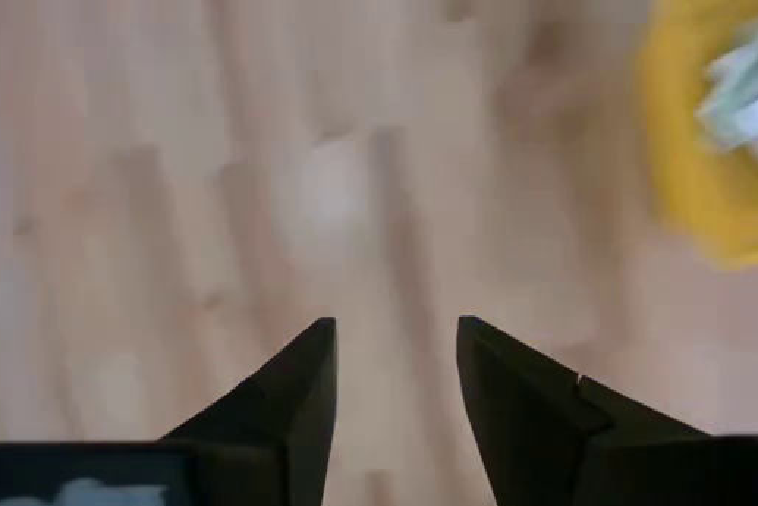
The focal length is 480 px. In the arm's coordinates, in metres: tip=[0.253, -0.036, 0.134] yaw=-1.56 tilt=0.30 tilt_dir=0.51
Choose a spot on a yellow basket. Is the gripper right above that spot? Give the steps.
Yellow basket: at (757, 225)
Where the gripper would land: (423, 274)
Gap right in the image ≈ 0.145 m
Gap up in the image ≈ 0.026 m
Image right, in the arm's axes = (cos(yaw), sin(yaw)) = (cos(-1.56), sin(-1.56)) = (0.011, -1.000)
Image up, in the arm's axes = (-sin(yaw), cos(yaw)) = (1.000, 0.011)
Move = gap right × image right + gap up × image up = 0.145 × (0.011, -1.000) + 0.026 × (1.000, 0.011) = (0.028, -0.145) m
Target = tip + move = (0.253, -0.036) + (0.028, -0.145) = (0.281, -0.181) m
Length of the move = √(0.028² + (-0.145)²) = 0.148 m
Lined up (within 0.02 m)? 0.148 ≥ 0.02, so no
